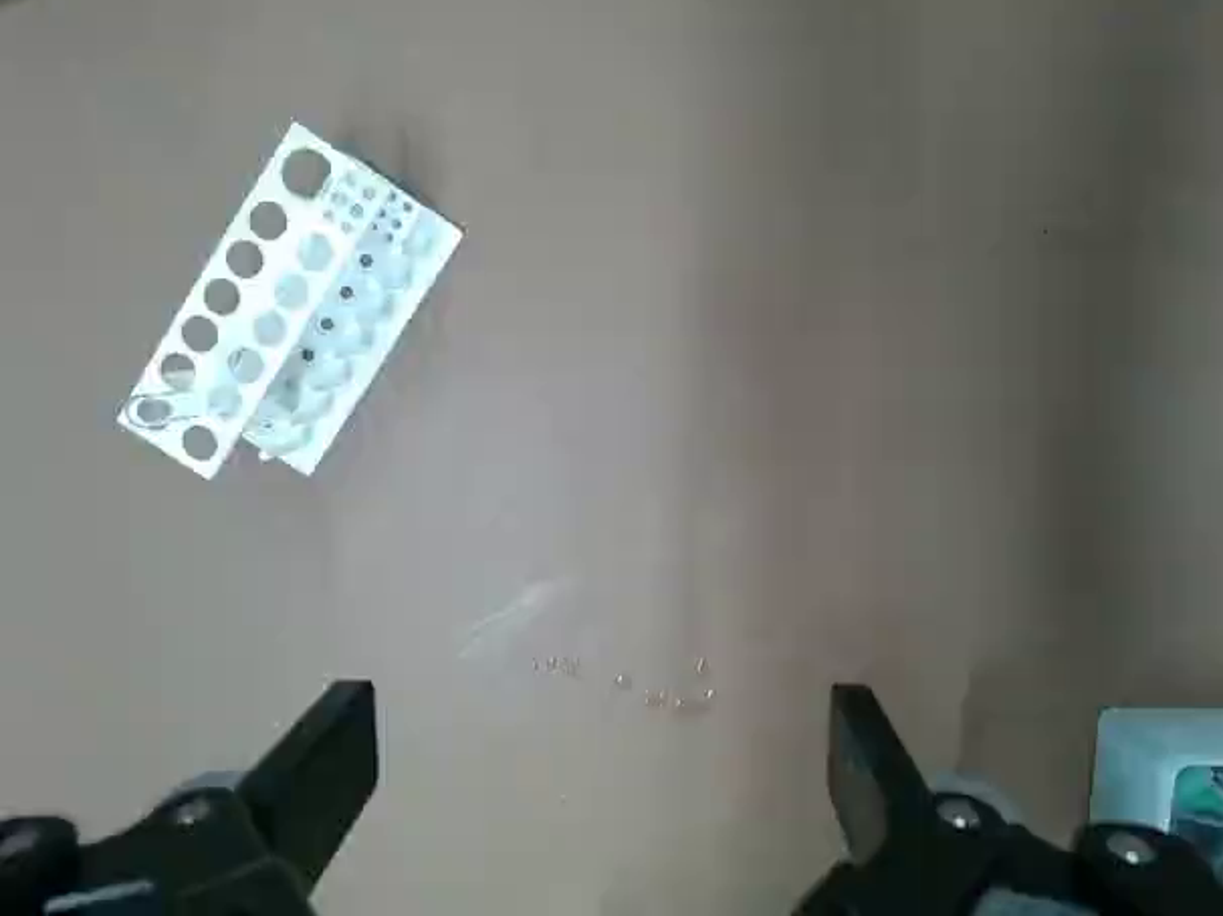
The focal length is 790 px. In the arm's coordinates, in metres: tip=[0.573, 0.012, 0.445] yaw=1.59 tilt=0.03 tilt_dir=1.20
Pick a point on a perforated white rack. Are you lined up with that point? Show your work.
Perforated white rack: at (325, 261)
Where the gripper would land: (630, 428)
Error right in the image ≈ -0.184 m
Error up in the image ≈ 0.118 m
Image right, in the arm's axes = (cos(yaw), sin(yaw)) = (cos(1.59), sin(1.59)) = (-0.019, 1.000)
Image up, in the arm's axes = (-sin(yaw), cos(yaw)) = (-1.000, -0.019)
Move = error right × image right + error up × image up = -0.184 × (-0.019, 1.000) + 0.118 × (-1.000, -0.019) = (-0.115, -0.186) m
Goal = tip + move = (0.573, 0.012) + (-0.115, -0.186) = (0.458, -0.174) m
Length of the move = √((-0.115)² + (-0.186)²) = 0.219 m
Lined up (within 0.02 m)? 0.219 ≥ 0.02, so no
